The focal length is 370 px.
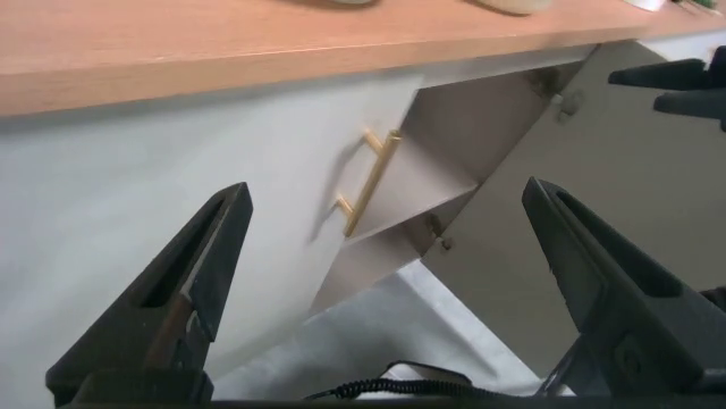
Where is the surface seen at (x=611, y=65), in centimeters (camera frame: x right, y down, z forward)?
(35.4, -20.5, 52.0)

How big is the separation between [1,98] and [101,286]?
0.533ft

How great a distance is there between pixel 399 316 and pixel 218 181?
2.718 ft

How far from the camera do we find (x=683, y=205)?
1.694ft

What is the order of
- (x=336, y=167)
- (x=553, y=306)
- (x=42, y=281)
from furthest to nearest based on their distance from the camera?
(x=553, y=306) > (x=336, y=167) > (x=42, y=281)

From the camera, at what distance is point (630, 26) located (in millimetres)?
450

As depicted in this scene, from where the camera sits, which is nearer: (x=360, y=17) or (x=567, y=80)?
(x=360, y=17)

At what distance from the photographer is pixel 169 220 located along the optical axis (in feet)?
0.737

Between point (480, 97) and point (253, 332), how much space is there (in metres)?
0.571

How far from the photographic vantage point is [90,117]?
14.2 centimetres

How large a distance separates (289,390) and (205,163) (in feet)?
2.367

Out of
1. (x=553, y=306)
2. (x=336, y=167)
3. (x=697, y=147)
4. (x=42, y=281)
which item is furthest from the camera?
(x=553, y=306)

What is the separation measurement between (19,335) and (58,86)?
0.645 ft

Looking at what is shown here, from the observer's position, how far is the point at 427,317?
3.300ft

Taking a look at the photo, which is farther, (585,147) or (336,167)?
(585,147)

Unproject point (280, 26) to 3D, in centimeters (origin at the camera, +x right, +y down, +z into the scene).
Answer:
(-3.7, -8.3, 16.8)

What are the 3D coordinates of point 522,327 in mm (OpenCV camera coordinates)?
(357, 264, 822)

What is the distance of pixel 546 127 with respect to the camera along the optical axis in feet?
2.007

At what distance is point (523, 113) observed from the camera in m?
0.635

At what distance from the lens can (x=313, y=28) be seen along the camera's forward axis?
0.177 m

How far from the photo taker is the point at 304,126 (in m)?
0.232

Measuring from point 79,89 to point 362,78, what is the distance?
0.151 meters

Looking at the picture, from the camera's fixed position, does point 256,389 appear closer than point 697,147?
No
